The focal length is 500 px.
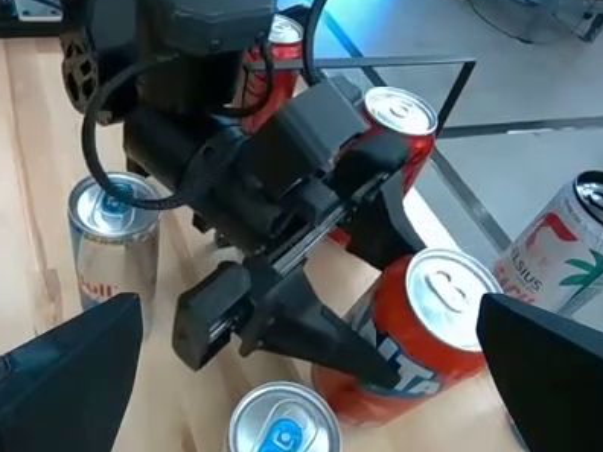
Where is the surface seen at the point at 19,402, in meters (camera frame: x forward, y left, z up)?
(0.061, 0.036, -0.023)

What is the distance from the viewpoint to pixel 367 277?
1.331ft

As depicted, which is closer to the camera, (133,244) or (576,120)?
(133,244)

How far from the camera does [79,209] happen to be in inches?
10.68

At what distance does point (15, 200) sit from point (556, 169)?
2278mm

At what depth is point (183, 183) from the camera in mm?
271

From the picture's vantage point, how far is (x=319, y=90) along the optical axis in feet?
0.751

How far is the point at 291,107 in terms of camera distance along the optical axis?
0.720 ft

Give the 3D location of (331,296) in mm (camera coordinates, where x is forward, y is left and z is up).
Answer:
(386, -22, -54)

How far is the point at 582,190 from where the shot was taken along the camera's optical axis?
283mm

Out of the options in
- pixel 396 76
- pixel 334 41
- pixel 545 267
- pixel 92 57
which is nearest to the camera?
pixel 92 57

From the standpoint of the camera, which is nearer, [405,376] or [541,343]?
[541,343]

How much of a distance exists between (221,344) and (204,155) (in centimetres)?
10.1

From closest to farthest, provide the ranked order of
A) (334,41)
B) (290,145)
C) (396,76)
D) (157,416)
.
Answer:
(290,145), (157,416), (396,76), (334,41)

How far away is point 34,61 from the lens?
54.9 centimetres

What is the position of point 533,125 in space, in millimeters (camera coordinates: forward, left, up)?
(2448, -1117, 484)

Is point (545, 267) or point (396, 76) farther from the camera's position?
point (396, 76)

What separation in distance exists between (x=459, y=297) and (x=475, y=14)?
344.1 centimetres

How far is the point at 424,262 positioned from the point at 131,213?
0.533 ft

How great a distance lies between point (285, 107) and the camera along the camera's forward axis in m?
0.220

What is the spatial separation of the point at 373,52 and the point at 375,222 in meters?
2.467

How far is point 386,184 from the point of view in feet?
0.937

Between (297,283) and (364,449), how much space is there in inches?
5.85
